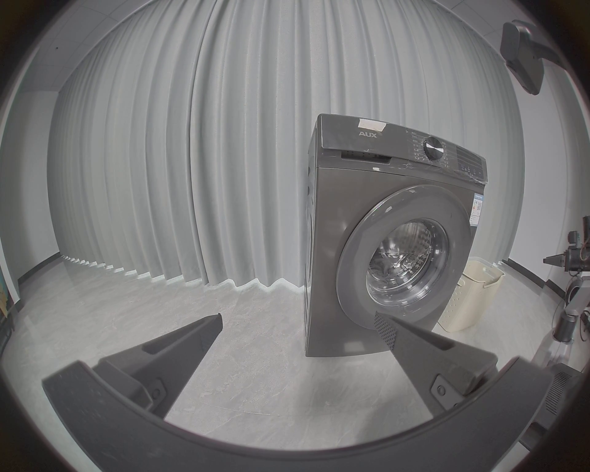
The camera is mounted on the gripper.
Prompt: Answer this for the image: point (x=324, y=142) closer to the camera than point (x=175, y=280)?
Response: Yes.

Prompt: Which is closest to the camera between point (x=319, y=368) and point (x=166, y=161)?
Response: Depth-wise, of point (x=319, y=368) and point (x=166, y=161), the nearer is point (x=319, y=368).

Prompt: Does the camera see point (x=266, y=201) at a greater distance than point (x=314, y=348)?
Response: Yes.

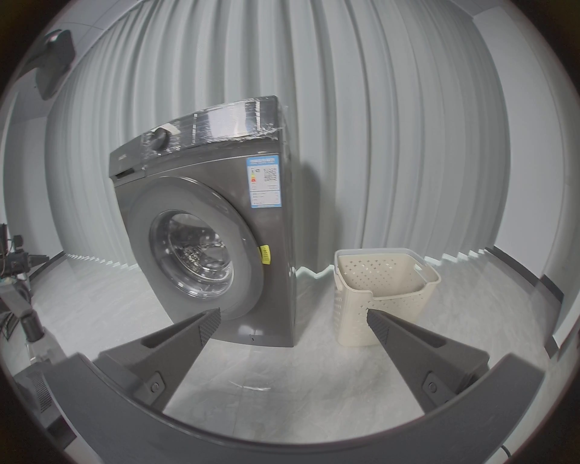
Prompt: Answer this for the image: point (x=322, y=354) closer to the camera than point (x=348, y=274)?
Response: Yes.

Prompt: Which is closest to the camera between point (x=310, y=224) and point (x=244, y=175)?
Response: Depth-wise, of point (x=310, y=224) and point (x=244, y=175), the nearer is point (x=244, y=175).

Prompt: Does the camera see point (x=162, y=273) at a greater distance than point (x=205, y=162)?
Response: Yes.

